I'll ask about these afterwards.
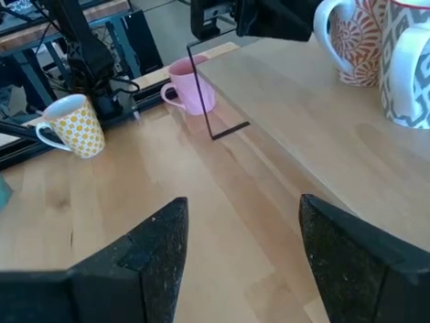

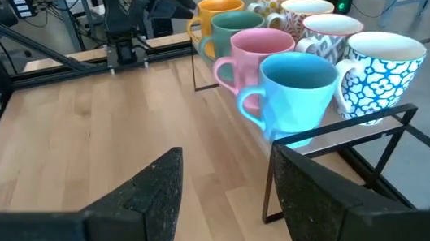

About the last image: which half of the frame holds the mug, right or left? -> right
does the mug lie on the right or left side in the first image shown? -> left
